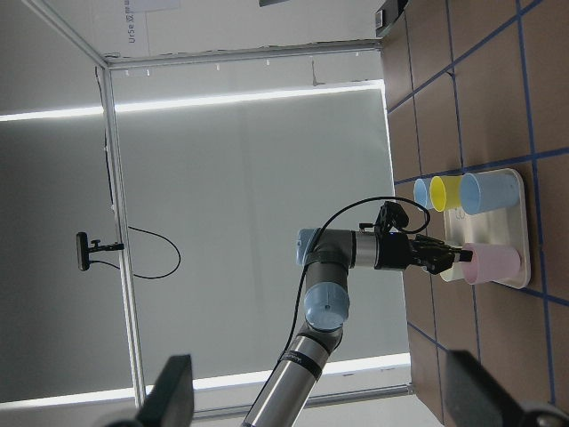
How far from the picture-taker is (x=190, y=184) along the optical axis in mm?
2018

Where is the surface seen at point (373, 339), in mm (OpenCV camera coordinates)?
(469, 675, 2219)

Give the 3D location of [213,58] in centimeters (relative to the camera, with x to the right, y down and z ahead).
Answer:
(-24.5, -52.3, 139.4)

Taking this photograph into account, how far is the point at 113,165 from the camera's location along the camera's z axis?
1.365m

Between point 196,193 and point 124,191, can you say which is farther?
point 196,193

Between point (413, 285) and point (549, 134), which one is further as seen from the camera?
point (413, 285)

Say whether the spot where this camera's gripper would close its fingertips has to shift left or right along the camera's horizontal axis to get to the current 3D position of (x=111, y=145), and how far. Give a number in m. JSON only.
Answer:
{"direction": "left", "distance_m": 0.588}

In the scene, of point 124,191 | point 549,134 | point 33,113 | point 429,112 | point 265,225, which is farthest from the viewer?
point 33,113

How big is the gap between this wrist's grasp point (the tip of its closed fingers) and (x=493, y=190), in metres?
0.665

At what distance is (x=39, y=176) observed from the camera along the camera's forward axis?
218.7cm

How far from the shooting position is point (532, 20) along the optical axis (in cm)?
65.4

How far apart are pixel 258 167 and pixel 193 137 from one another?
0.353 metres

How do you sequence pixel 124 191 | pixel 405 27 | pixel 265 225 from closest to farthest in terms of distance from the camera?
1. pixel 405 27
2. pixel 124 191
3. pixel 265 225

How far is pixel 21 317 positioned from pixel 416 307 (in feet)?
6.549

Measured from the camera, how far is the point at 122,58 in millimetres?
1383

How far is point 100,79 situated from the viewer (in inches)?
53.09

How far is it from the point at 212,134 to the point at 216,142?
0.144 feet

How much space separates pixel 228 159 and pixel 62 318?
1.196m

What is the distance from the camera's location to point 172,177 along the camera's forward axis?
6.624ft

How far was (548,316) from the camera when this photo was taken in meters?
0.699

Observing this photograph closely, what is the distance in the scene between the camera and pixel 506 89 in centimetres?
74.5

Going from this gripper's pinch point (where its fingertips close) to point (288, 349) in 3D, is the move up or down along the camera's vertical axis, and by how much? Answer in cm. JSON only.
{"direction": "down", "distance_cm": 18.7}

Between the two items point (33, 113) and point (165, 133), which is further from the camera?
point (33, 113)

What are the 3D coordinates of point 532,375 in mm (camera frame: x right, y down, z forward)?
(455, 299, 759)

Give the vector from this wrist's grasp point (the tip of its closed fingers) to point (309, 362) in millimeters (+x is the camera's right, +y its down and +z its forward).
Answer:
(29, 200, 555)

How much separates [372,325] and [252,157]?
3.595 feet

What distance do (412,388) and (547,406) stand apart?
2.538ft
